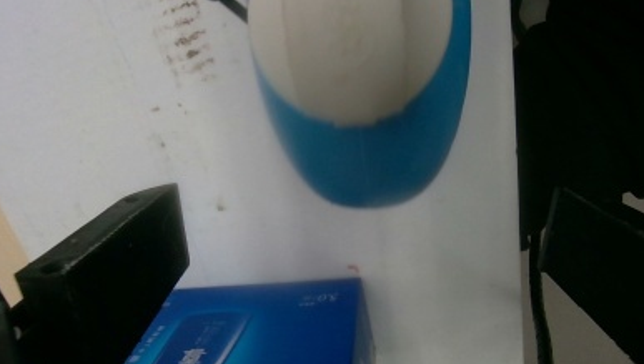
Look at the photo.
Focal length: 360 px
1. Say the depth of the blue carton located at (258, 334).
28.9 centimeters.
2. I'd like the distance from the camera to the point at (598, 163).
36.8 centimeters.
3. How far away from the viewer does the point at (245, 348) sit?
27.7 centimeters.
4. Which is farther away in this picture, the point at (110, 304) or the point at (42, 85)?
The point at (42, 85).
